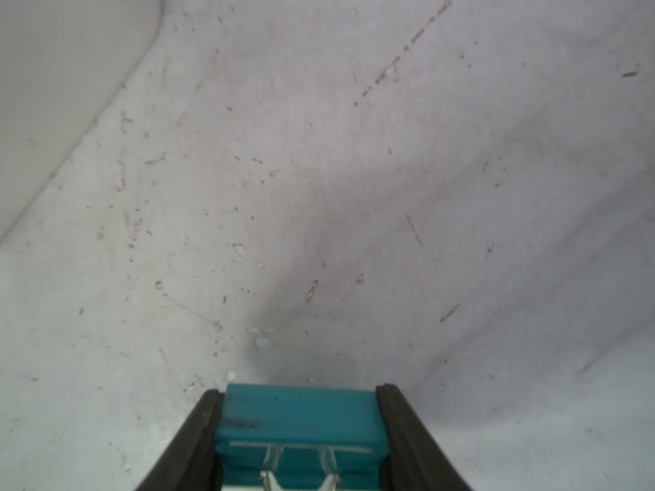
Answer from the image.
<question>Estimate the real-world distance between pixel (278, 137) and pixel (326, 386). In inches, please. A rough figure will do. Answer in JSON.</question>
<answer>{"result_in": 4}</answer>
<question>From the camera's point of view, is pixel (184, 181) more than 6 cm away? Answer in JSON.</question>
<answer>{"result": true}</answer>
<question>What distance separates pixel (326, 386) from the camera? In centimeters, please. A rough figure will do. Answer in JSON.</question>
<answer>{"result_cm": 12}</answer>
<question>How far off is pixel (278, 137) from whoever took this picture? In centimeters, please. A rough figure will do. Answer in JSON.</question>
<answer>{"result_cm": 11}</answer>
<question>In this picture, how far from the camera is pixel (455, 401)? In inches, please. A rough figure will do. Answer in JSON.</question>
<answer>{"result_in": 5}</answer>
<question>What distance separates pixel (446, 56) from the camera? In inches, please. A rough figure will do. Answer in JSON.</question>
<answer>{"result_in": 5}</answer>
